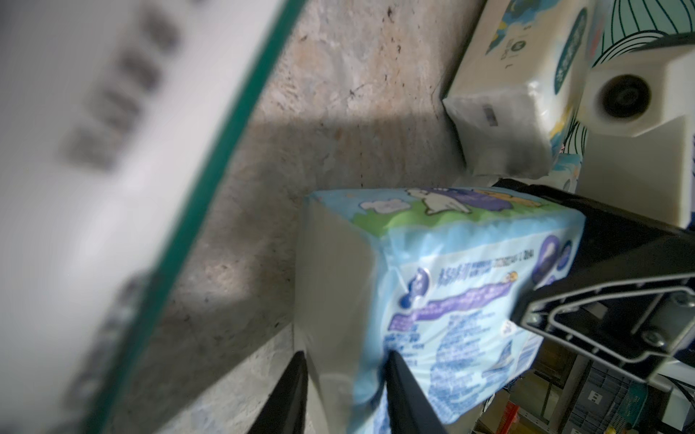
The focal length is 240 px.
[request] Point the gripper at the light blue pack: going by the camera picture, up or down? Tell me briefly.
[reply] That's a move up.
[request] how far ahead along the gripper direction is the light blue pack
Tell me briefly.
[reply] Roughly 0.6 in.
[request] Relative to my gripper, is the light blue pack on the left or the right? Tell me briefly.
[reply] Right.
